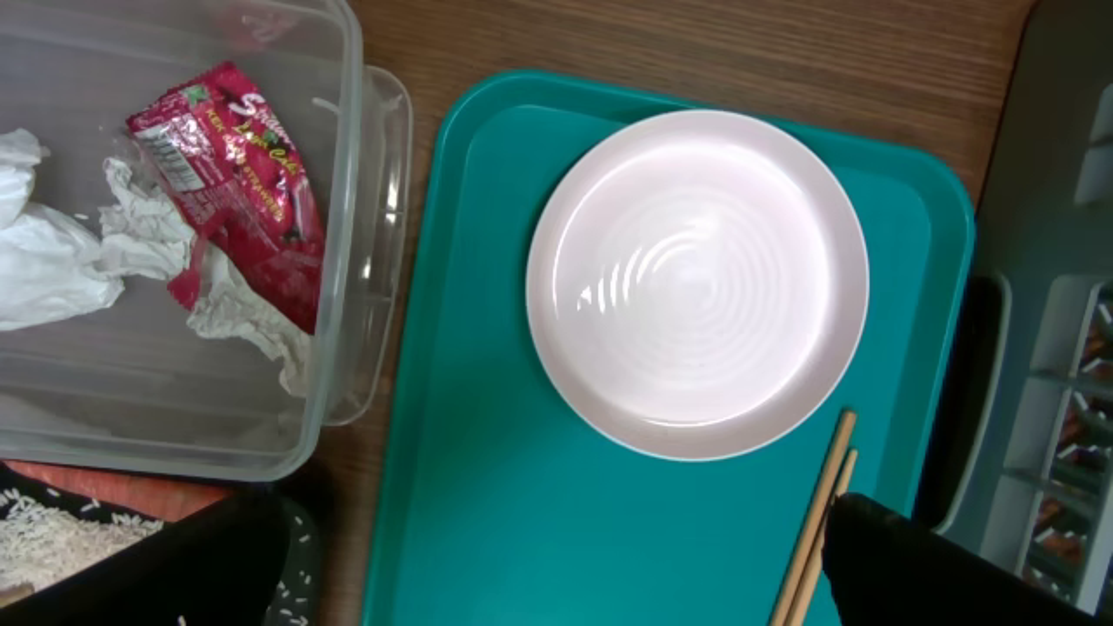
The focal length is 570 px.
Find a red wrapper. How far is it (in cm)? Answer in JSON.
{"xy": [211, 133], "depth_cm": 27.0}
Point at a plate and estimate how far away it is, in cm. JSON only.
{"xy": [698, 272], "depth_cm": 31.6}
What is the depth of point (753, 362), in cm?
32.2
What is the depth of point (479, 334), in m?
0.315
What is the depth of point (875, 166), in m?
0.318
